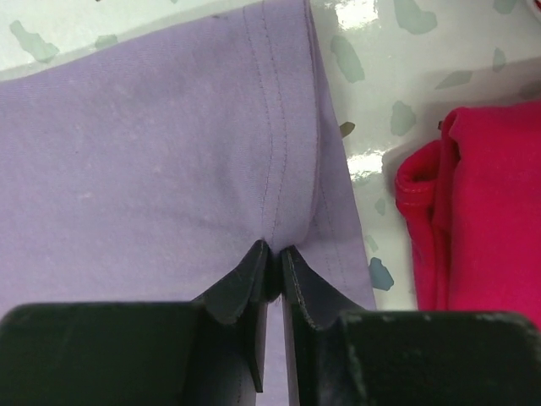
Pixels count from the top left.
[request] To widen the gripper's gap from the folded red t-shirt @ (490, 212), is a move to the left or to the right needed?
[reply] left
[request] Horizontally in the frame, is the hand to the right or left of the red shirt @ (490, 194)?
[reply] left
